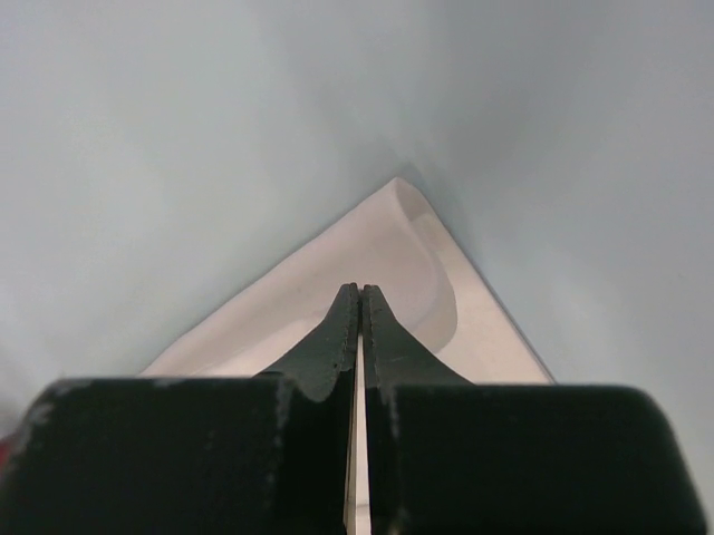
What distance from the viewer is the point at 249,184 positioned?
0.868ft

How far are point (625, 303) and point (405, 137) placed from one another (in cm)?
12.3

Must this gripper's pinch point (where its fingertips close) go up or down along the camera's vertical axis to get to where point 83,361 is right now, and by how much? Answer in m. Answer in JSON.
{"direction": "down", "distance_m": 0.080}

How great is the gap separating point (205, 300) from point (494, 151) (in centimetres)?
22.2

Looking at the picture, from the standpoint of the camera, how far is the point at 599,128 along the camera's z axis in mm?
175

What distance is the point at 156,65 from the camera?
0.273m

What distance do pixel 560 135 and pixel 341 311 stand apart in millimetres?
126

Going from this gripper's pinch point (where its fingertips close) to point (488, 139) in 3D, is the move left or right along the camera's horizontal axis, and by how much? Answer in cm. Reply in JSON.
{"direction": "right", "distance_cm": 5.8}

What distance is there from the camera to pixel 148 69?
277mm

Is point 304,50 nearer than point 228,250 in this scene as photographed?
Yes

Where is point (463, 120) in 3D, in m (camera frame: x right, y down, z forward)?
(0.046, -0.064, 0.198)

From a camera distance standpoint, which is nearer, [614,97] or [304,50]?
[614,97]

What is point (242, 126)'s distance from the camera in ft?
0.836

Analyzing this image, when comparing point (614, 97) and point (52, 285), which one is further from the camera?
point (52, 285)

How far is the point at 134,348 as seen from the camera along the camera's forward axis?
0.378m

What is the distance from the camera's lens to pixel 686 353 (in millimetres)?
183

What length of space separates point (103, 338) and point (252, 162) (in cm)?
25.3

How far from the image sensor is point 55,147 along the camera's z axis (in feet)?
1.137

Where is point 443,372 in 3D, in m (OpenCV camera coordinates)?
(0.015, 0.020, 0.081)

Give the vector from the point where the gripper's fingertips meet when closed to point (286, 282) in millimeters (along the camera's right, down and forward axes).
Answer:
(-45, -5, 125)

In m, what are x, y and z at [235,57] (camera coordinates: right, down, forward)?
(-0.069, -0.114, 0.244)

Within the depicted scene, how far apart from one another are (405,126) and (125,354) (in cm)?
32.5

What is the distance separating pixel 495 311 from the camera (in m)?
0.216

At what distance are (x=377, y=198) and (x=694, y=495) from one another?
0.656 ft

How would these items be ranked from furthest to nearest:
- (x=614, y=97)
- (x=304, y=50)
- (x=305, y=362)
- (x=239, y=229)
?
(x=239, y=229), (x=304, y=50), (x=614, y=97), (x=305, y=362)

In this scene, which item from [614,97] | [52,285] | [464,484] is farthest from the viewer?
[52,285]

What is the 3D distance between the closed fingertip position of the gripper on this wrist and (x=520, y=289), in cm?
9.6
